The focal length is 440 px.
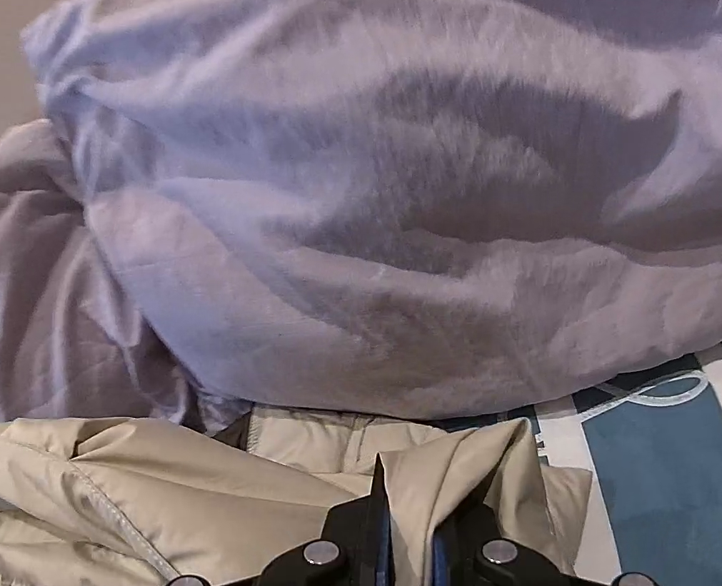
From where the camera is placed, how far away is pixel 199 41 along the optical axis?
0.609ft

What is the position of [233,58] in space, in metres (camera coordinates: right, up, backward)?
(-0.063, 0.113, -0.183)

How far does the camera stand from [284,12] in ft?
0.57

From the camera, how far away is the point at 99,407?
33.2 cm

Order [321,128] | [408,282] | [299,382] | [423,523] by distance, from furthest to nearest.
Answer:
[299,382] > [408,282] > [321,128] > [423,523]

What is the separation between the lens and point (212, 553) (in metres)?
0.12

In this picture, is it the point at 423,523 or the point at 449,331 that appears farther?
the point at 449,331

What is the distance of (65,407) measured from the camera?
12.55 inches

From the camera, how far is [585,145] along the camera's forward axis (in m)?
0.19

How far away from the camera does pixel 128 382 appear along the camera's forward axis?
1.100 feet

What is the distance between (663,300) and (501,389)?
118 millimetres

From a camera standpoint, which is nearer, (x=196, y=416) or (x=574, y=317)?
(x=574, y=317)

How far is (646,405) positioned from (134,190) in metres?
0.37

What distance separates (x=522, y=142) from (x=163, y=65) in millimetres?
189

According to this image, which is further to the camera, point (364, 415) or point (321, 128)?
point (364, 415)

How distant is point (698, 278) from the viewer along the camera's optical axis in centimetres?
21.3

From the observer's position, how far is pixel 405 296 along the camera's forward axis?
21.9 centimetres

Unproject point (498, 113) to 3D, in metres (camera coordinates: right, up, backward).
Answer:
(0.060, 0.084, -0.182)

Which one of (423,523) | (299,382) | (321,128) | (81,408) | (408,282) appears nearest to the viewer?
(423,523)

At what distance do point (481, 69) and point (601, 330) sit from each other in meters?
0.16

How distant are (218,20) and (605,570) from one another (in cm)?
35.6

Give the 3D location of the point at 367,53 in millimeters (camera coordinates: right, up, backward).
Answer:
(0, 107, -175)

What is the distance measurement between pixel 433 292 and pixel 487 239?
0.04 meters
